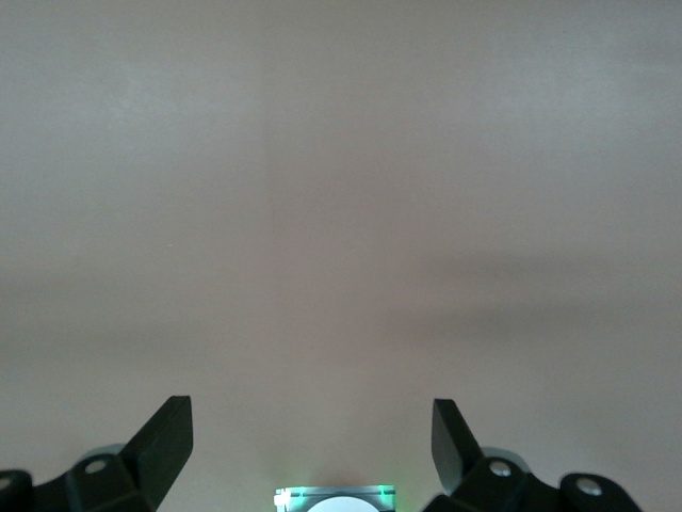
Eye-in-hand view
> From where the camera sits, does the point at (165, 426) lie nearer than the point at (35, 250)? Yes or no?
yes
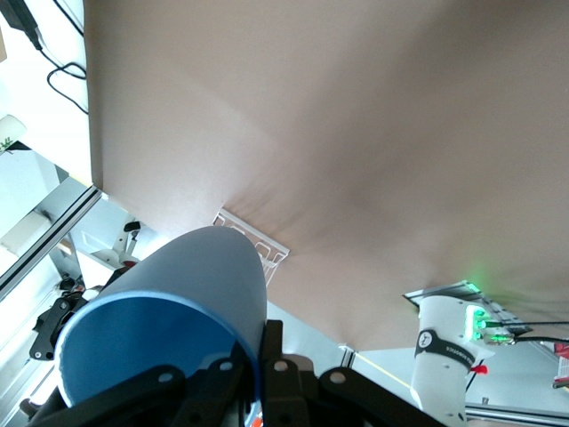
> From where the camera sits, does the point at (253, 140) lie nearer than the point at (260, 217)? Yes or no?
yes
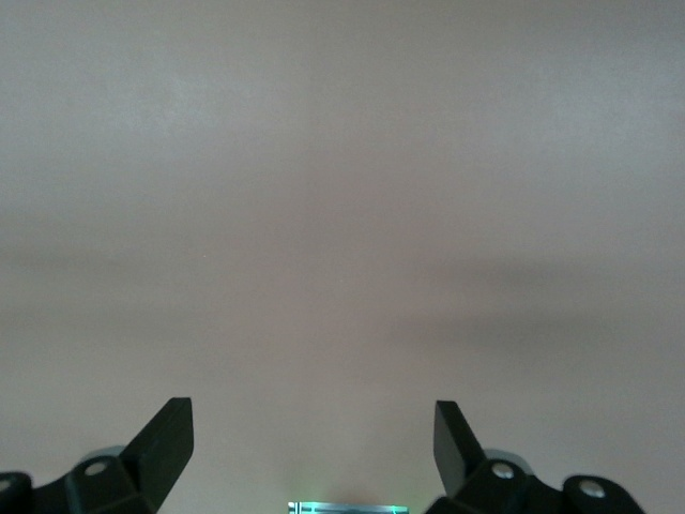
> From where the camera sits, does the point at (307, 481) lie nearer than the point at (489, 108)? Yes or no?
no
